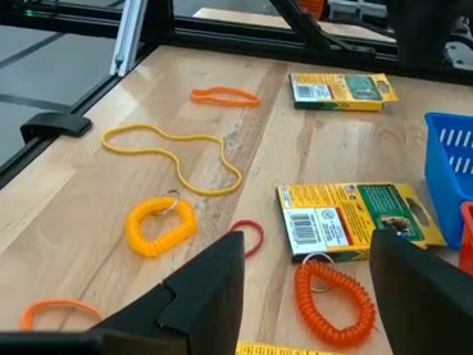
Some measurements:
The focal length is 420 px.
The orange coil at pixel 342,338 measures 0.050 m across.
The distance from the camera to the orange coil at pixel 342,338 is 0.236 m.
